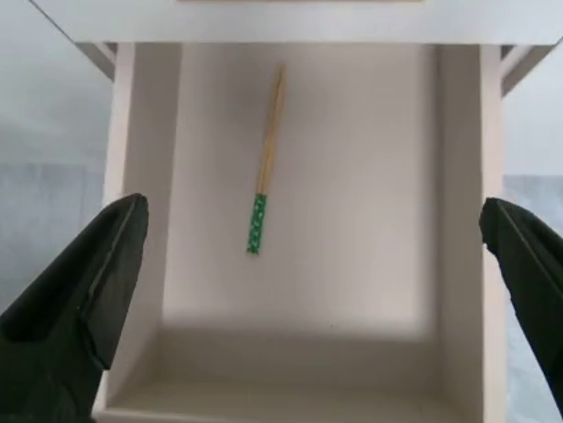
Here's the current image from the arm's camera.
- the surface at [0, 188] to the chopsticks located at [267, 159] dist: 28 inches.
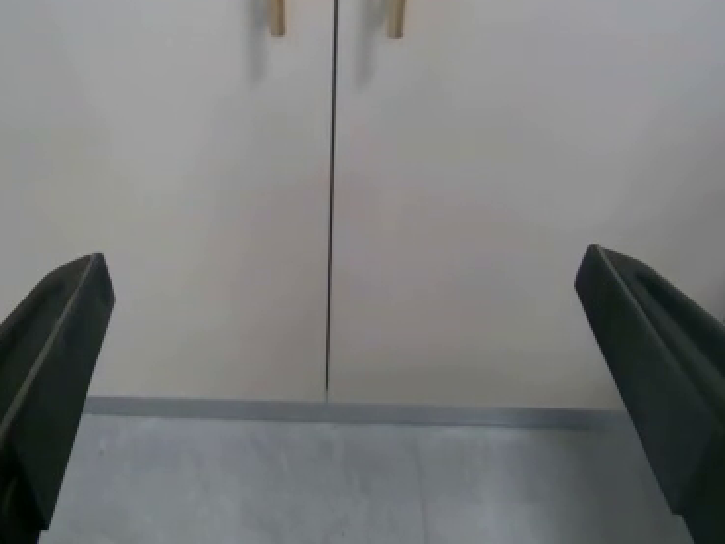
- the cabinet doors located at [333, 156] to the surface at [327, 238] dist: 3 inches.
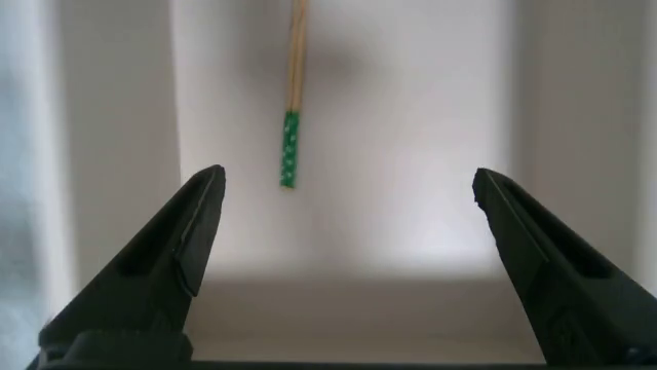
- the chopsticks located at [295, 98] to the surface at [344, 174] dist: 3 inches.
